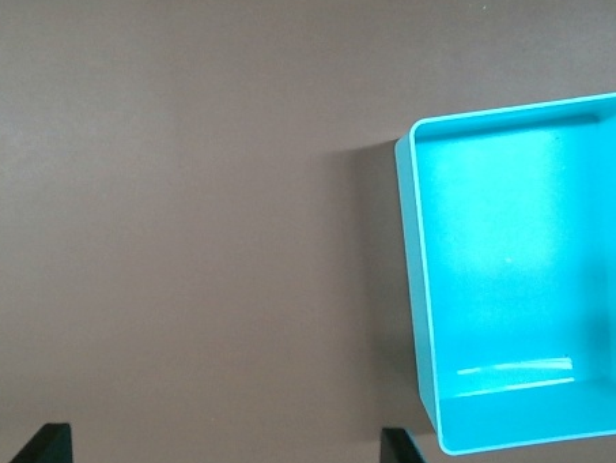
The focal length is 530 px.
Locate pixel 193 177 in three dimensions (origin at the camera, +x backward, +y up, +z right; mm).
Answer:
(-571, 59, -126)

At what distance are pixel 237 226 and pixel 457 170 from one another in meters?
0.248

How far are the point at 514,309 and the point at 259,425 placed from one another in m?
0.320

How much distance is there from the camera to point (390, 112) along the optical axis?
0.580 metres

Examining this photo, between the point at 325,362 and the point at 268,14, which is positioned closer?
the point at 268,14

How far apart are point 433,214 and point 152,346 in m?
0.348

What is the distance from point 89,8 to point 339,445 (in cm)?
56.1

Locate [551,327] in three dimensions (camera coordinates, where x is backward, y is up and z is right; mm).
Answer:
(-615, -109, 275)

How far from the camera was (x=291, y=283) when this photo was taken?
0.590 meters

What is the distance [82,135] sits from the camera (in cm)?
55.8

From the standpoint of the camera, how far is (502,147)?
1.936 ft

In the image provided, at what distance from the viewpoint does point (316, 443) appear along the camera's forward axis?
2.002 ft

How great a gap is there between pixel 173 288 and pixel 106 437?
19.8 cm

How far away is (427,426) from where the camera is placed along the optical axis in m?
0.617

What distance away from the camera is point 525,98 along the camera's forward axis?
58.9cm

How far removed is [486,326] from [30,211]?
20.76 inches

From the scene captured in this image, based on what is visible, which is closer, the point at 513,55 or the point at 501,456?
the point at 513,55

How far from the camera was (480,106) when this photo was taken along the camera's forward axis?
1.924 ft

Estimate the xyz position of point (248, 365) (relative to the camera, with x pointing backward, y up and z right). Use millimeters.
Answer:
(-596, -154, -69)

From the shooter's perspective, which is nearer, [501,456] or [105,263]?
[105,263]

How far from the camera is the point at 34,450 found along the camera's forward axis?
0.124m
